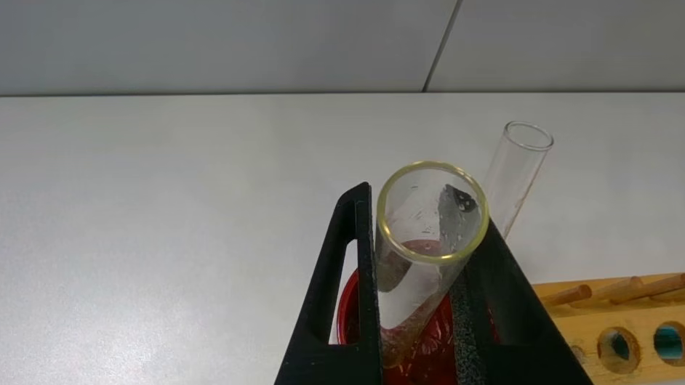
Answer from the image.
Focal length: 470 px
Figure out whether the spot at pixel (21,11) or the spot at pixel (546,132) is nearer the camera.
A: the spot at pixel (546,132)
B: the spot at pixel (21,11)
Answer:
B
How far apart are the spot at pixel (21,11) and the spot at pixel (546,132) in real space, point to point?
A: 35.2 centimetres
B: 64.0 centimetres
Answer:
A
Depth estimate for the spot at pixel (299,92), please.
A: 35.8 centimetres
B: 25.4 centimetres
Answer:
A
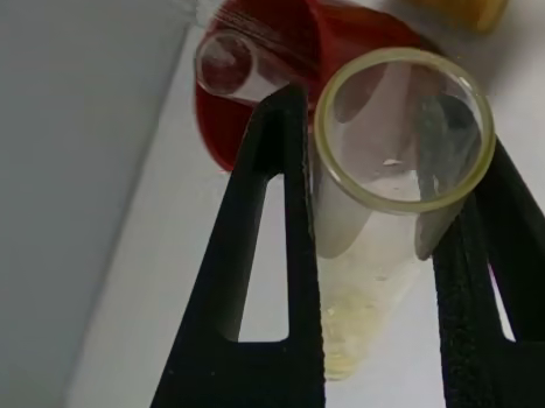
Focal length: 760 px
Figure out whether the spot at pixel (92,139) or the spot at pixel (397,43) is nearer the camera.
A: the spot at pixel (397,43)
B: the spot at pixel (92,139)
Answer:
A
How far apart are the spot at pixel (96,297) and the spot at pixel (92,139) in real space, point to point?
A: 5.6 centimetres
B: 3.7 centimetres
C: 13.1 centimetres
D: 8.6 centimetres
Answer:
C
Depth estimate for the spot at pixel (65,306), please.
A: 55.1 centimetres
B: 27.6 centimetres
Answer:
A
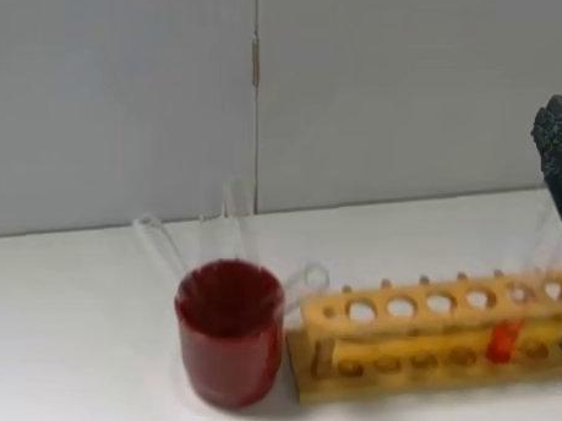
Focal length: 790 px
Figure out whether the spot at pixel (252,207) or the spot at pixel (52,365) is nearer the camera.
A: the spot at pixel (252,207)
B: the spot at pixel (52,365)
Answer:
B
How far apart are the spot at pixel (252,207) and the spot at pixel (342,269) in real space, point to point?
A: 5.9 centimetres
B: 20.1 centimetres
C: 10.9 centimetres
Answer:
C
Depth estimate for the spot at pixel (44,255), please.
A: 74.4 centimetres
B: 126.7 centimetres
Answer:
A
